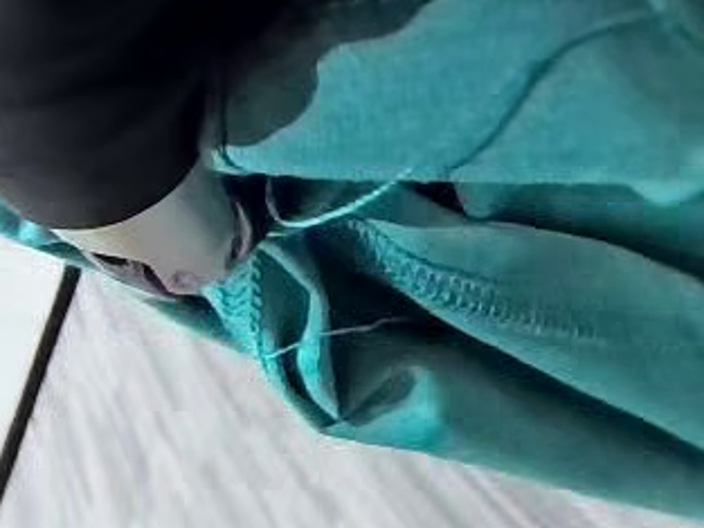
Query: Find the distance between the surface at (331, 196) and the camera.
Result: 9.7 cm
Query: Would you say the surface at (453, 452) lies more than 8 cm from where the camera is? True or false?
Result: True
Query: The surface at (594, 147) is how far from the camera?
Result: 7.4 cm
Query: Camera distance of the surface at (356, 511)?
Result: 101.1 cm
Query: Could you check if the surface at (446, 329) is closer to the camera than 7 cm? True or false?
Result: False
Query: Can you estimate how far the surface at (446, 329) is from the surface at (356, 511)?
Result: 94.8 cm
